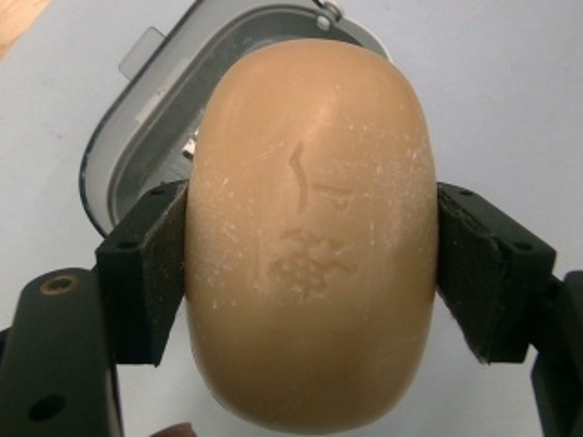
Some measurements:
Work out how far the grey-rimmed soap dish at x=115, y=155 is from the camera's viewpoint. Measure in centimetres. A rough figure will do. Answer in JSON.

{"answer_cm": 15}

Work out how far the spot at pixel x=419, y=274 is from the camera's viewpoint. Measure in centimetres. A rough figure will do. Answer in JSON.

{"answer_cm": 9}

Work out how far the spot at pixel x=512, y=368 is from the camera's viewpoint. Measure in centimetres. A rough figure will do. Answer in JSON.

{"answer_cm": 18}

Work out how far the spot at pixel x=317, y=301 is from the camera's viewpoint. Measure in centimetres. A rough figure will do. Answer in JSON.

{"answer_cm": 8}

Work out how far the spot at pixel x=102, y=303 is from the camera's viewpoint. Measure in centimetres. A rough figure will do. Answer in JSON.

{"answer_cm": 7}

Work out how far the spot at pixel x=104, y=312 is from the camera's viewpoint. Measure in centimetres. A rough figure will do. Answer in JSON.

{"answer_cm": 7}

